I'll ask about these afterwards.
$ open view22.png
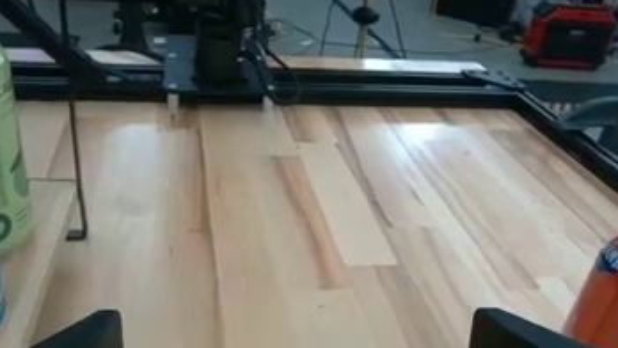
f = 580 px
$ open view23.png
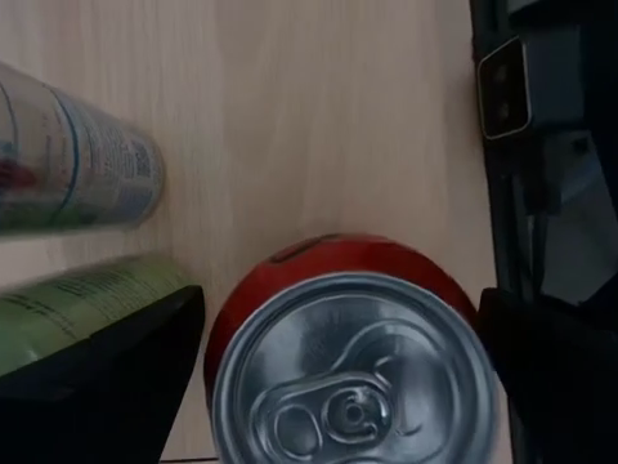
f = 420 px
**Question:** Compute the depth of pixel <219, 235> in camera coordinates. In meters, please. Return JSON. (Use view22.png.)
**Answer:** {"estimate_m": 0.431}

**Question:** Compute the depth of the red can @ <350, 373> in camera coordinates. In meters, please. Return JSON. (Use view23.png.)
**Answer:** {"estimate_m": 0.084}

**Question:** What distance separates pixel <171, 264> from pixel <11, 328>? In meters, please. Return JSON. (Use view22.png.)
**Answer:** {"estimate_m": 0.142}

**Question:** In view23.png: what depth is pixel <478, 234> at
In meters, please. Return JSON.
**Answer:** {"estimate_m": 0.244}

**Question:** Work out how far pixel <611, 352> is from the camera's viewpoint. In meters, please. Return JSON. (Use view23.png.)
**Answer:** {"estimate_m": 0.070}

